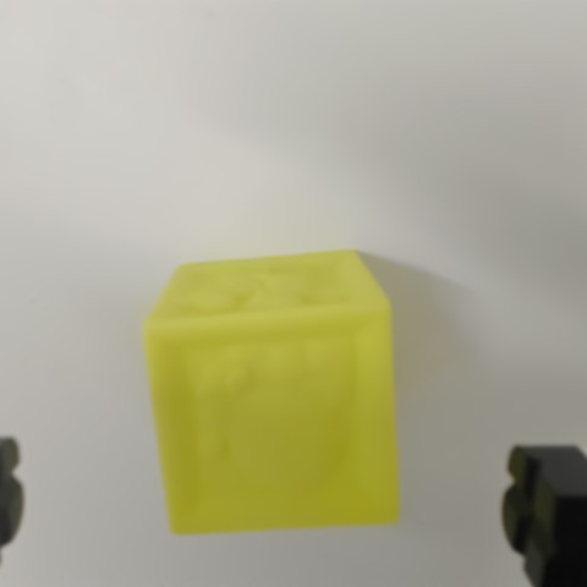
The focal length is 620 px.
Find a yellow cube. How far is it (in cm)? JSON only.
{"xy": [268, 351], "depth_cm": 13.8}
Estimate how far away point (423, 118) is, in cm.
16.9
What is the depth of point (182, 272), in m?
0.174
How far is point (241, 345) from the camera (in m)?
0.137
